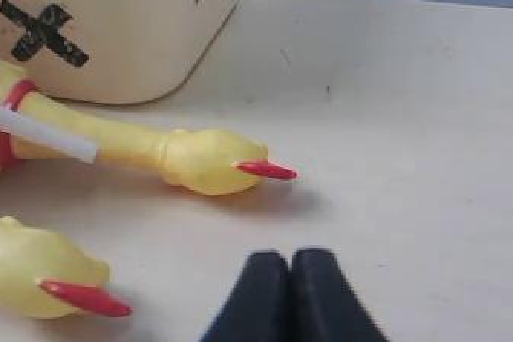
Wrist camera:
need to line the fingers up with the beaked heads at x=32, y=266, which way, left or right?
Left.
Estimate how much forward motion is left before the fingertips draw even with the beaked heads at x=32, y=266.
17.5 cm.
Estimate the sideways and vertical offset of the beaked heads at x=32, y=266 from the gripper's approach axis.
10.6 cm left and 10.4 cm down.
